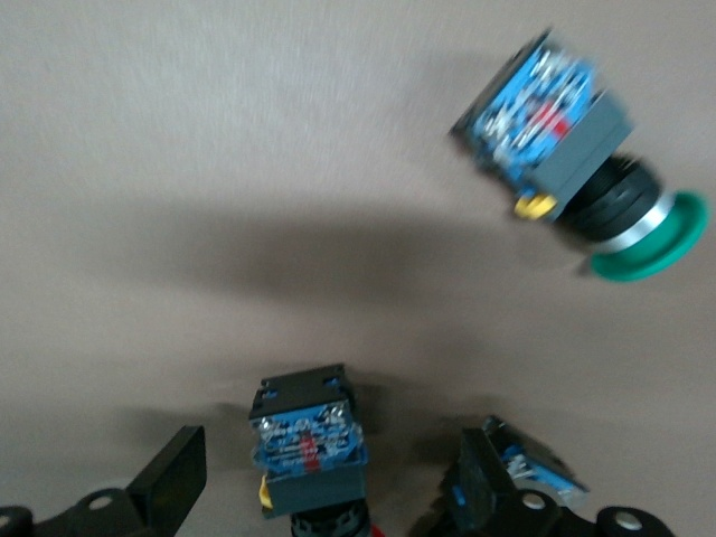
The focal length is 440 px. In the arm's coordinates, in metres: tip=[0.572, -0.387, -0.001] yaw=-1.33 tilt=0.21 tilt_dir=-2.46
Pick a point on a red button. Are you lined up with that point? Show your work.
Red button: at (308, 454)
Where the gripper would land: (334, 437)
Error right in the image ≈ -0.010 m
Error up in the image ≈ 0.007 m (measured in the arm's xy plane; from this camera angle, the point appears below the landing spot)
Image right, in the arm's axes = (cos(yaw), sin(yaw)) = (cos(-1.33), sin(-1.33)) = (0.238, -0.971)
Image up, in the arm's axes = (-sin(yaw), cos(yaw)) = (0.971, 0.238)
Move = error right × image right + error up × image up = -0.010 × (0.238, -0.971) + 0.007 × (0.971, 0.238) = (0.004, 0.011) m
Target = tip + move = (0.572, -0.387) + (0.004, 0.011) = (0.576, -0.376) m
Distance to move = √(0.004² + 0.011²) = 0.012 m
Lined up (within 0.02 m)? 0.012 < 0.02, so yes
